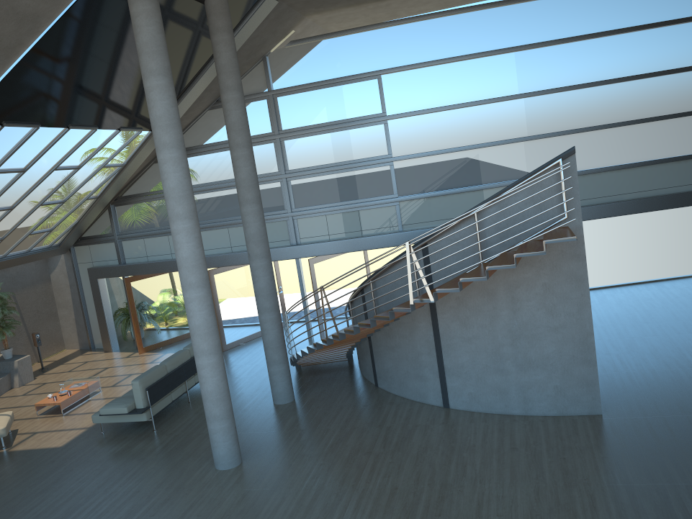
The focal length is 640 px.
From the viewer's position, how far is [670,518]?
6.24m

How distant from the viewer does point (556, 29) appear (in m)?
13.2

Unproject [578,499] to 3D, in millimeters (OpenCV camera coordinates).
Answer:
(2458, 2535, 6797)

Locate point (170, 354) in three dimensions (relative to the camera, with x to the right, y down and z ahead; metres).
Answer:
(-4.30, 2.33, 15.61)

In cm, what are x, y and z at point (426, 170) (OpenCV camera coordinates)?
(175, -192, 1386)

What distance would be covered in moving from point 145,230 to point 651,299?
11929 mm

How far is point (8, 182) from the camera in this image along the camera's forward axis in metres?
11.4

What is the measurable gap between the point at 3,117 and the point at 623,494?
957cm

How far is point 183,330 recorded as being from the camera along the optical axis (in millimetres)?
16998

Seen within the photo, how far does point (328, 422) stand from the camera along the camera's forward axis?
989 cm

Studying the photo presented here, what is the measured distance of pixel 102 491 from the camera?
28.4 feet

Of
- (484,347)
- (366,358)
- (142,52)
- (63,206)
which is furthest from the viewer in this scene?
(63,206)

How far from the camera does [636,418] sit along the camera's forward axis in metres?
8.46

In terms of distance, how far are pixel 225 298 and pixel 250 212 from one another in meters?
5.14

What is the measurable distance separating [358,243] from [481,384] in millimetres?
5492

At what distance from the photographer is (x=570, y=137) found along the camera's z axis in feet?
44.3

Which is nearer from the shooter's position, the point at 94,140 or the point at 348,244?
the point at 94,140

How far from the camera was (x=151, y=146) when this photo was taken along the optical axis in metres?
14.2

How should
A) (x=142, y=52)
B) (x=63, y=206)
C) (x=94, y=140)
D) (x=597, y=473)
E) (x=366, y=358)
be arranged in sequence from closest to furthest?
1. (x=597, y=473)
2. (x=142, y=52)
3. (x=366, y=358)
4. (x=94, y=140)
5. (x=63, y=206)

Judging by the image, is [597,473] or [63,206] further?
[63,206]

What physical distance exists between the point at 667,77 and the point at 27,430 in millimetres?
14275

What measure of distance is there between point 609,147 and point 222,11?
838cm

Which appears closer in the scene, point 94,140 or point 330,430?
point 330,430
